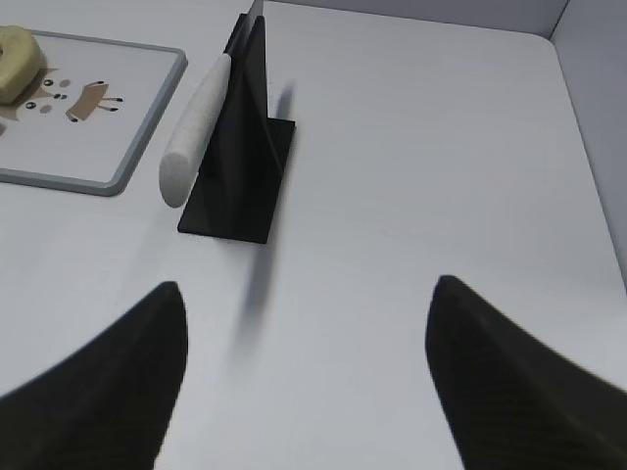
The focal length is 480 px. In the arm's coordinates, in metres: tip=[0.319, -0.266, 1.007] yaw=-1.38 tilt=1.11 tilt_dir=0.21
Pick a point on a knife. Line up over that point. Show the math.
Knife: pixel (194, 126)
Where the gripper would land: below the picture
Error right in the picture ≈ -0.069 m
Error up in the picture ≈ 0.168 m
Picture right, in the arm's axes = (cos(yaw), sin(yaw)) = (cos(-1.38), sin(-1.38)) = (0.190, -0.982)
Picture up, in the arm's axes = (-sin(yaw), cos(yaw)) = (0.982, 0.190)
Move = error right × picture right + error up × picture up = -0.069 × (0.190, -0.982) + 0.168 × (0.982, 0.190) = (0.152, 0.100) m
Target = tip + move = (0.319, -0.266) + (0.152, 0.100) = (0.471, -0.166) m
Length of the move = √(0.152² + 0.100²) = 0.182 m
Lined up before the move (within 0.02 m)? 0.182 ≥ 0.02, so no
